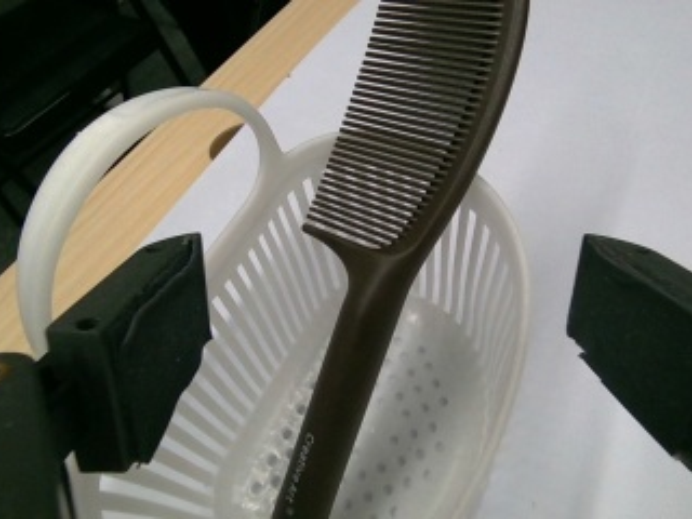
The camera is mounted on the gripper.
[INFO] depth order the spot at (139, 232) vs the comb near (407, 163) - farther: the spot at (139, 232)
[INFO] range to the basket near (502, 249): 13.0 cm
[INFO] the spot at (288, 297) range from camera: 18.0 cm
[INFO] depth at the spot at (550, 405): 18.9 cm
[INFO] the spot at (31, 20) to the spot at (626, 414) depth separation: 86.9 cm
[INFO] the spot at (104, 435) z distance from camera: 7.1 cm
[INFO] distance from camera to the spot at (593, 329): 9.1 cm
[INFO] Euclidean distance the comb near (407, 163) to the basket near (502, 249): 3.6 cm
